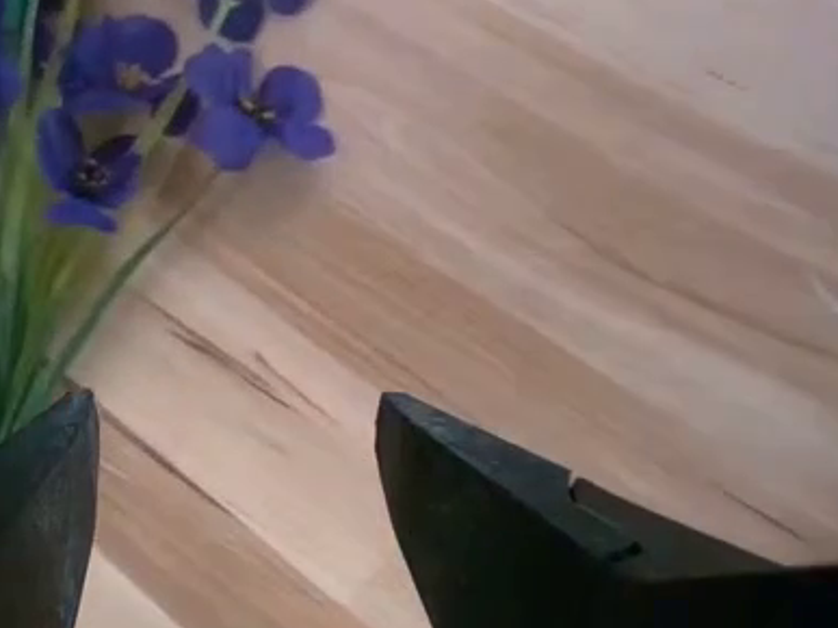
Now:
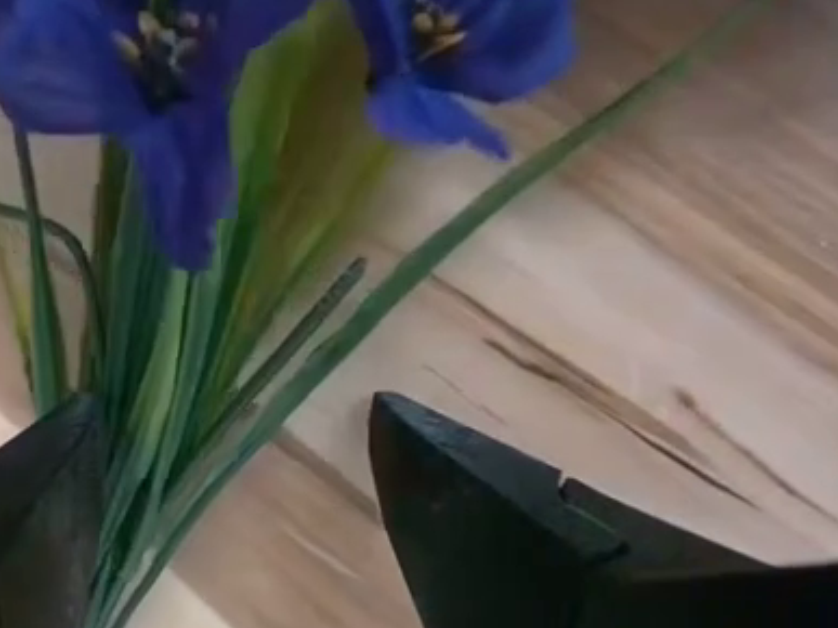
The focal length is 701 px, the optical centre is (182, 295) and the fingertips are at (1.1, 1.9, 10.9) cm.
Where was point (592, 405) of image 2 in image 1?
[222, 363]
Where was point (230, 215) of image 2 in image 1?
[11, 271]
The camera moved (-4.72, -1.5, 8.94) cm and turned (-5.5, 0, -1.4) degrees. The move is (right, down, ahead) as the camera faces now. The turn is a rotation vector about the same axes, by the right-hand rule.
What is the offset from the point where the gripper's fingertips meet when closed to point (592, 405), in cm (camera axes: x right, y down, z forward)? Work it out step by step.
Match in image 1: (222, 363)
Lens distortion: small
Corrected for the turn = (222, 363) rotated by (5.5, 0, 1.4) degrees = (221, 296)
Parallax in x = 221 - 592 = -371 px
Pixels from centre = 221 - 182 = 39 px
Depth = (focal length * move right - pixels from centre * move ahead) / parallax = (701 * (-4.72) - 39 * 8.94) / (-371) = (-3308.72 - 348.66) / (-371) = -3657.38 / (-371) = 9.9 cm
Right of the camera = (x - centre x) * depth / focal length = (592 - 182) * 9.9 / 701 = 5.8 cm
Down from the camera = (y - centre y) * depth / focal length = (405 - 295) * 9.9 / 701 = 1.6 cm
From the fingertips = (right, down, depth) - fingertips = (5.8, 1.6, 9.9) - (1.1, 1.9, 10.9) = (4.7, -0.3, -1.0) cm
Would the fingertips close on that exact spot? maybe
